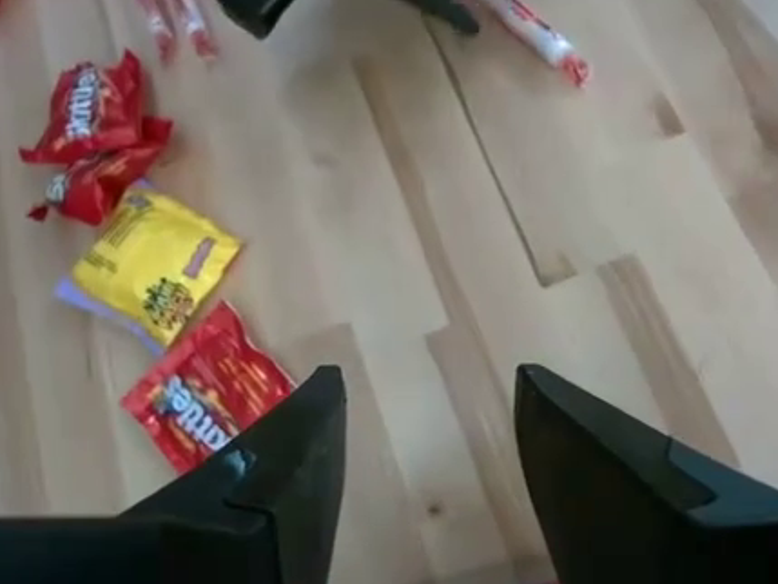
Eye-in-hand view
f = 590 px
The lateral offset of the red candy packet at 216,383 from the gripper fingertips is 3.7 inches to the left.
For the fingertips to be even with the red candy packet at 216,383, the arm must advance 6.0 inches.
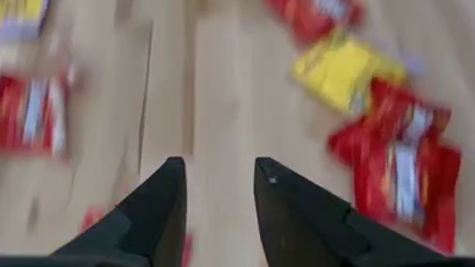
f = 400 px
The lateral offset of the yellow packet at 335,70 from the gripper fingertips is 4.4 inches to the right.
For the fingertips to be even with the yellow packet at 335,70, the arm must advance 8.6 inches.
